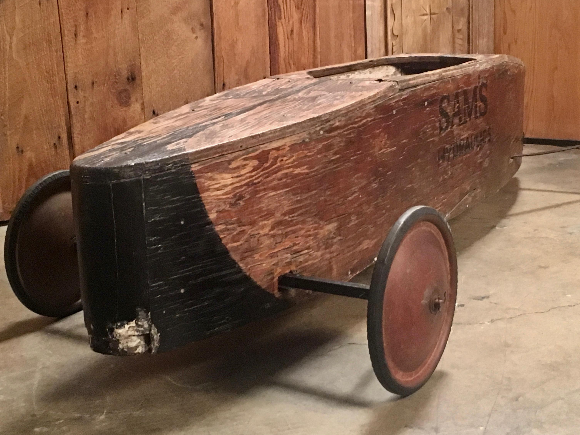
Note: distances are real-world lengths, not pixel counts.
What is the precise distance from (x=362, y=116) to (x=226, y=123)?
1.28ft

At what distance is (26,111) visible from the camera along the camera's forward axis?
3160 millimetres

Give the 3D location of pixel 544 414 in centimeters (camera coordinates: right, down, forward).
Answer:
(53, 41, 162)

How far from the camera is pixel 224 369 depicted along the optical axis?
6.13 feet

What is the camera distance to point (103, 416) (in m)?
1.68

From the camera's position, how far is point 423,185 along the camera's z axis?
92.7 inches

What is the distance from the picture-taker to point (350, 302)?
228 centimetres

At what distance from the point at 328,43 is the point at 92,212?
106 inches

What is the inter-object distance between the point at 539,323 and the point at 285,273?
751mm

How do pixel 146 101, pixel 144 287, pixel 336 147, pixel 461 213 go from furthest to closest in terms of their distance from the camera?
1. pixel 146 101
2. pixel 461 213
3. pixel 336 147
4. pixel 144 287

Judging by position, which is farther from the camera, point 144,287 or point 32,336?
point 32,336

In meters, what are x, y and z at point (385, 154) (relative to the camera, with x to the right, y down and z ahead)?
(0.26, -0.17, 2.12)

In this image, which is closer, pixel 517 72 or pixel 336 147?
pixel 336 147

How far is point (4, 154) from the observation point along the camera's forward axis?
3153mm

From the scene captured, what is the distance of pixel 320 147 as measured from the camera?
73.3 inches

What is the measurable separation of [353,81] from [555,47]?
7.85ft

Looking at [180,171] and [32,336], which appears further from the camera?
[32,336]

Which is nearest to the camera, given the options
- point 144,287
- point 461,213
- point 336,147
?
point 144,287

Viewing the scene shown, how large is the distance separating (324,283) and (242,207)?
25cm

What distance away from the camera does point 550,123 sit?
429 centimetres

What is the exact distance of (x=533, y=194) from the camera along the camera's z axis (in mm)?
3393

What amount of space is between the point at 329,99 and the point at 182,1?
1.71 m

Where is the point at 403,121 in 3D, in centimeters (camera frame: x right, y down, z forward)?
(32, -27, 219)
